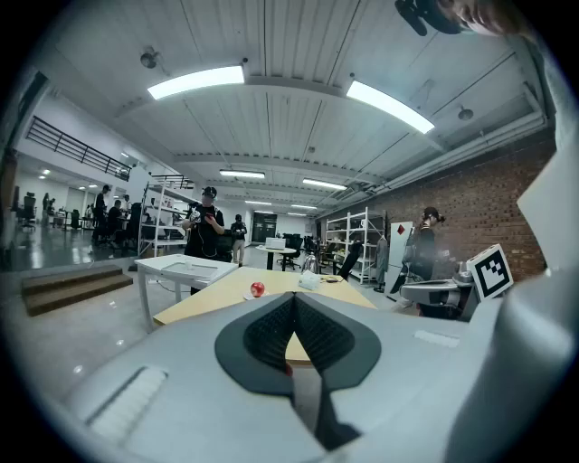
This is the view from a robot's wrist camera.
Question: Range to the apple @ (258,288)? In m, please. No need to be exact. Reply in plain English.
Answer: Relative to the camera, the apple @ (258,288) sits at a depth of 0.7 m.

Question: Measure the apple @ (258,288) to the spot at pixel (229,259), straight line. In m, please. No need to be exact. Reply in plain English.
Answer: The distance of the apple @ (258,288) from the spot at pixel (229,259) is about 2.5 m.

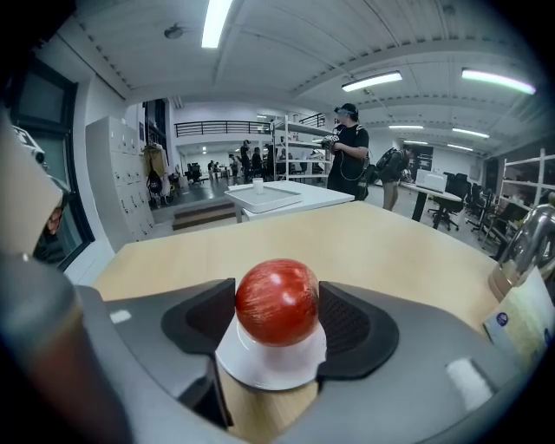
Question: Range to the spot at pixel (204,206)? In m, please. No need to be exact. Reply in plain English.
Answer: Relative to the camera, the spot at pixel (204,206) sits at a depth of 2.6 m.

Question: Measure the spot at pixel (186,210) to the spot at pixel (323,145), straight line. In m, please. No need to be exact. Reply in plain English.
Answer: The distance of the spot at pixel (186,210) from the spot at pixel (323,145) is about 2.7 m.

